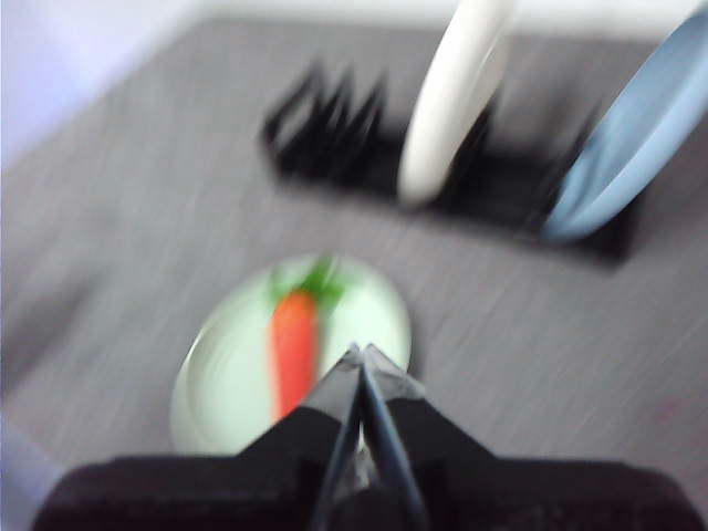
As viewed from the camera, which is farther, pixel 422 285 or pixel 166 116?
pixel 166 116

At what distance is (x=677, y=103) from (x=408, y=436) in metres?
0.327

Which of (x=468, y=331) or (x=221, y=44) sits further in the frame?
(x=221, y=44)

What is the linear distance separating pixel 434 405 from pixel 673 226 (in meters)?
0.289

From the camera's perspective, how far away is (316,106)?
58.0 cm

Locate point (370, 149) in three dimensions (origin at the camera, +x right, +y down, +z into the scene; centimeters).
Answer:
(0.9, -13.9, 60.6)

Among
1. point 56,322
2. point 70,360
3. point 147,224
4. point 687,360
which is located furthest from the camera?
point 147,224

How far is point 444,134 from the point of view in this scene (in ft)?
1.337

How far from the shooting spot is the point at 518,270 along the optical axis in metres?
0.476

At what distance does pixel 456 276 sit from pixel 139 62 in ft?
2.577

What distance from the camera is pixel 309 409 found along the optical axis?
0.095 m

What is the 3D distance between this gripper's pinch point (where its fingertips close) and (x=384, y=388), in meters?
0.030

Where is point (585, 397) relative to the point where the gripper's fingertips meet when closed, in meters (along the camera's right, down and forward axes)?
(0.172, 0.077, 0.252)

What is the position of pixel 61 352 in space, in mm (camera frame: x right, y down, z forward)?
(-308, 91, 513)

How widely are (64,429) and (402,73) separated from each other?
61.1cm

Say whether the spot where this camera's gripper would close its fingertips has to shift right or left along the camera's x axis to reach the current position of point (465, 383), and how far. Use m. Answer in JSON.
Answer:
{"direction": "right", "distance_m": 0.084}

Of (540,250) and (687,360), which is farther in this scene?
(540,250)

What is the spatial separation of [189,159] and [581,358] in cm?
56.2

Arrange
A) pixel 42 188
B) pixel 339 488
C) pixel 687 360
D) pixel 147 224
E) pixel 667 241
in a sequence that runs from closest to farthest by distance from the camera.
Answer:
1. pixel 339 488
2. pixel 687 360
3. pixel 667 241
4. pixel 147 224
5. pixel 42 188

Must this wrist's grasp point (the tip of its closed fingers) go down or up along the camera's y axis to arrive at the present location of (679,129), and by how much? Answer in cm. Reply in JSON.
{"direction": "up", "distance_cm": 11.3}

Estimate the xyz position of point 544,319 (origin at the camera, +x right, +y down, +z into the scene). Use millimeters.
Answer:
(159, 48, 437)

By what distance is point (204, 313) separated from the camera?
0.514 m

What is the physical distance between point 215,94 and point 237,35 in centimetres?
19.5

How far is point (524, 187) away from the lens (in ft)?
1.748

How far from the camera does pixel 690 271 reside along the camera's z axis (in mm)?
441

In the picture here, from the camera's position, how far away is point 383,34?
0.828m

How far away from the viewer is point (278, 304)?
48.3 centimetres
